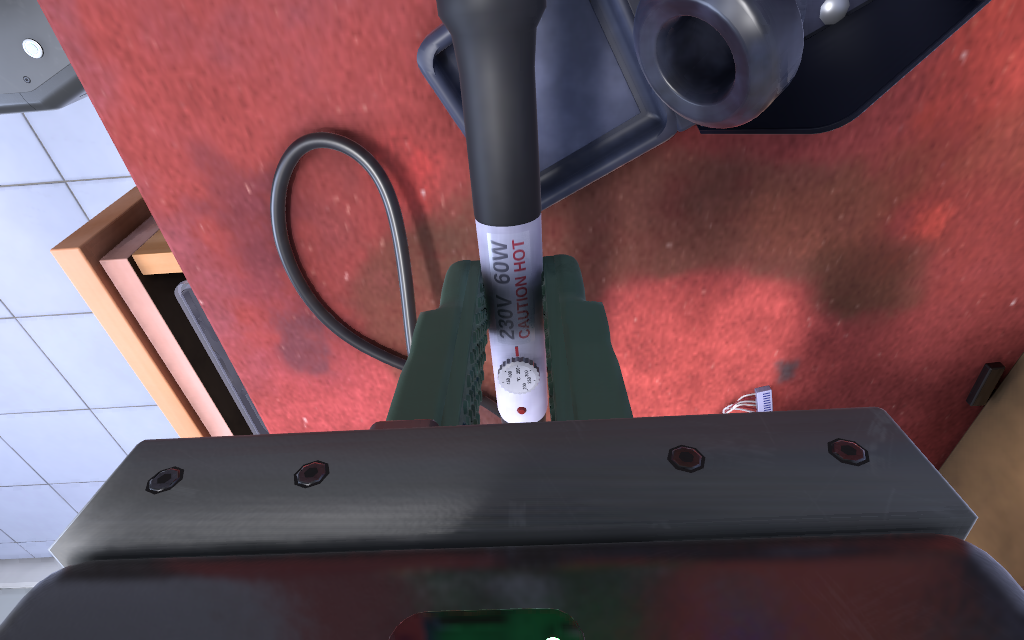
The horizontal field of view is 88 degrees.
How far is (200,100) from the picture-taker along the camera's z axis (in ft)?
0.66

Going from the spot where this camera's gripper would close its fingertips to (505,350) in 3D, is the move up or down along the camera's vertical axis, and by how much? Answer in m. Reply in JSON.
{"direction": "down", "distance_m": 0.020}

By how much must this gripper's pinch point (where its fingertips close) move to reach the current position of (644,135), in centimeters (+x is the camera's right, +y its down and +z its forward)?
(4.7, -5.7, 2.9)

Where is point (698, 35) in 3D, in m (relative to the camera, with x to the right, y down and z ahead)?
(0.051, -0.078, 0.145)

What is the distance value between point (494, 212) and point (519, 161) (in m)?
0.01

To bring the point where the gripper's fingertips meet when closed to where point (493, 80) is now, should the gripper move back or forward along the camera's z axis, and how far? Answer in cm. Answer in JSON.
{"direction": "back", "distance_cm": 4.5}

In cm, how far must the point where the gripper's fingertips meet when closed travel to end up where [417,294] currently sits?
10.3

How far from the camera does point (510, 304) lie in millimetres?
149

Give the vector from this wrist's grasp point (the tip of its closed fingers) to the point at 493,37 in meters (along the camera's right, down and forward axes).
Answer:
(-0.005, -0.050, -0.050)

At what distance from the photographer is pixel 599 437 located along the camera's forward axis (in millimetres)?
74

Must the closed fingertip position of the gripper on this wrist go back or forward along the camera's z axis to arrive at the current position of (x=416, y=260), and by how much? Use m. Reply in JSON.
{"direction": "forward", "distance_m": 0.080}

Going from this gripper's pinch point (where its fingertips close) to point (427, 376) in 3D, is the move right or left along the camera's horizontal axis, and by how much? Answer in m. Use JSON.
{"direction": "left", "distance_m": 0.018}

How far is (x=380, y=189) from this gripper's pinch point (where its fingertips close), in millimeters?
79

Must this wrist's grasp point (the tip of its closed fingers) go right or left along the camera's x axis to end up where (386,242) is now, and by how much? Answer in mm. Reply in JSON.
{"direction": "left", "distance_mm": 57}

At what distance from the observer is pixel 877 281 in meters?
0.25

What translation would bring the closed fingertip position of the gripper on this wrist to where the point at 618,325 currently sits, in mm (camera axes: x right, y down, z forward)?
(53, 13, 105)

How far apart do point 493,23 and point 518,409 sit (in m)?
0.11

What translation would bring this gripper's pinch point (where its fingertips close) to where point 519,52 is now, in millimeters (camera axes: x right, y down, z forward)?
(1, -49, -47)

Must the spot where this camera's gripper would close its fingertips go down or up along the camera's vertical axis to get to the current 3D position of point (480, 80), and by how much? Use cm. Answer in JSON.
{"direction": "up", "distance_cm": 4.3}
